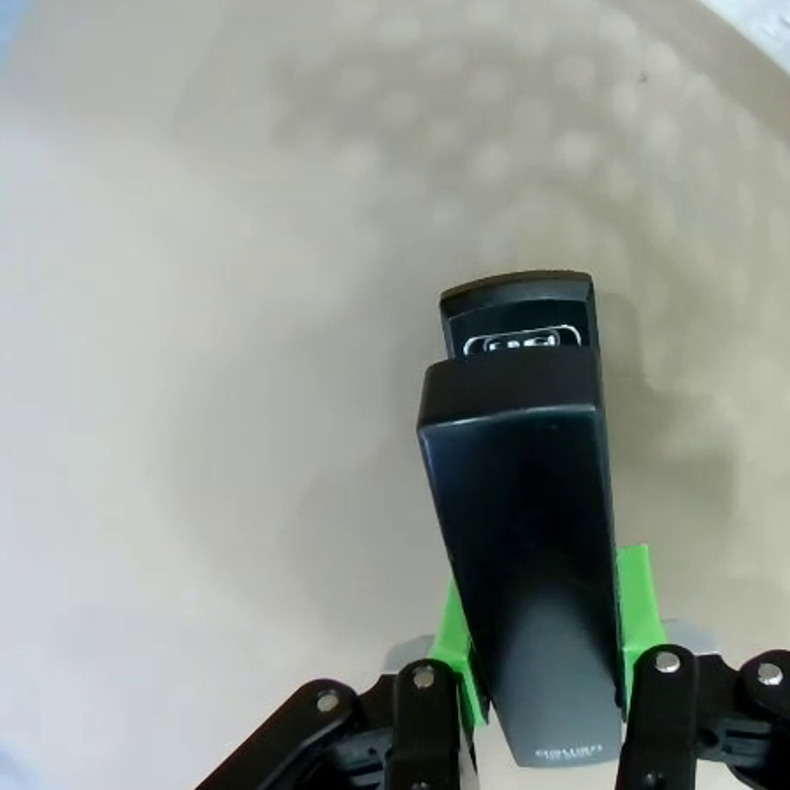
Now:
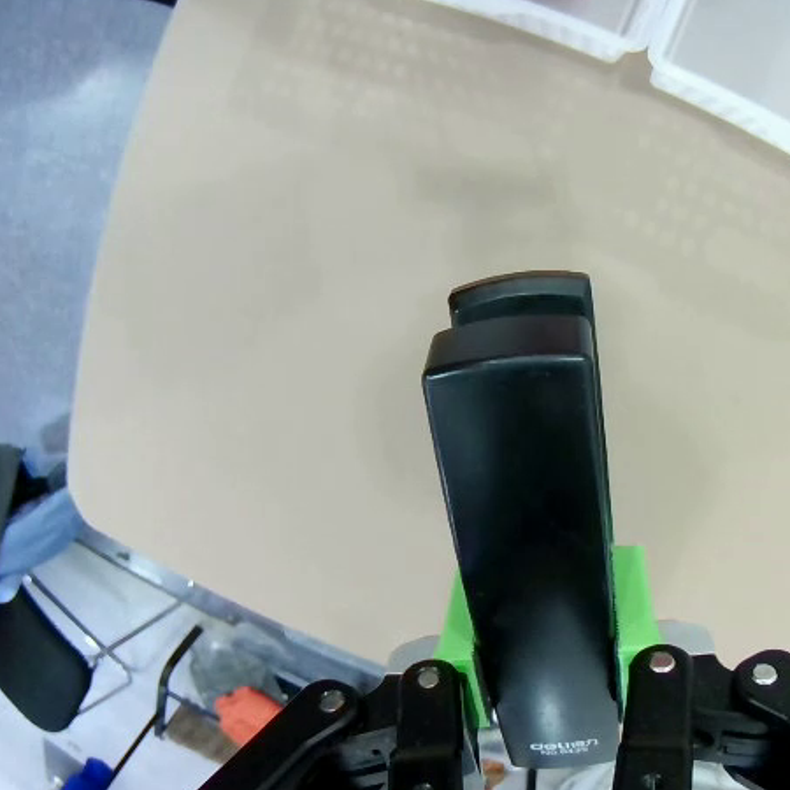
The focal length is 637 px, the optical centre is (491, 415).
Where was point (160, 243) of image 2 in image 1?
[14, 391]
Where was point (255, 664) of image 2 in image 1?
hidden
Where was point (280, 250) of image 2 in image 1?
[252, 492]
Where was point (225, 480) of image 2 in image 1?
[135, 753]
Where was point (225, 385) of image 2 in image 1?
[135, 657]
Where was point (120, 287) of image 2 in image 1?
out of view
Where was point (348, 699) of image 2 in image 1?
on the gripper
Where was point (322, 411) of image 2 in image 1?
hidden
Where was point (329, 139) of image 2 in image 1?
[406, 289]
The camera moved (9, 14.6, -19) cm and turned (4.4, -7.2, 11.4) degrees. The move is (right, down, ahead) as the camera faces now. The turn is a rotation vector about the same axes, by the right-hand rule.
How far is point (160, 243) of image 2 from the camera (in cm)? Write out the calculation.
Same point in image 1: (14, 391)
Lens distortion: too large to triangulate
Estimated depth ≈ 36.8 cm
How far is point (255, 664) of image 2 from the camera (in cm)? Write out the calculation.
Same point in image 1: hidden, so can't triangulate
Estimated depth ≈ 143.7 cm
